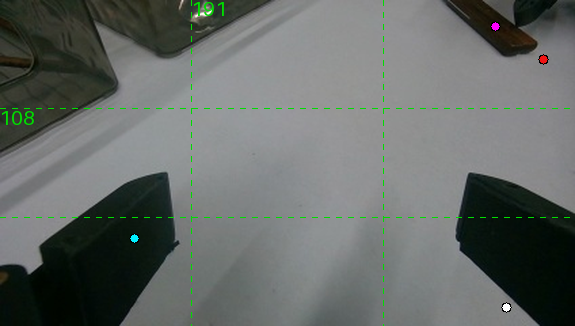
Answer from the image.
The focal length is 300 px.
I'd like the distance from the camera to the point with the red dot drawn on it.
25.6 centimetres

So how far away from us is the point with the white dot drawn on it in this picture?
12.6 centimetres

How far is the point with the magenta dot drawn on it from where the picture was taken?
26.6 centimetres

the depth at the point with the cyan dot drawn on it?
6.7 centimetres

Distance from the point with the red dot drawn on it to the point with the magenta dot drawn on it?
4.9 centimetres

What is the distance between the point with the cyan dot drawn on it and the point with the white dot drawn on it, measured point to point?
14.9 centimetres

